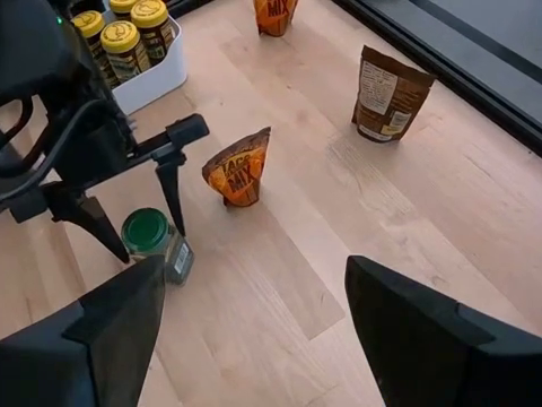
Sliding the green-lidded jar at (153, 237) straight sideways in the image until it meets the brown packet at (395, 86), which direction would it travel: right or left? right
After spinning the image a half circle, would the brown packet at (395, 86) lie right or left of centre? left
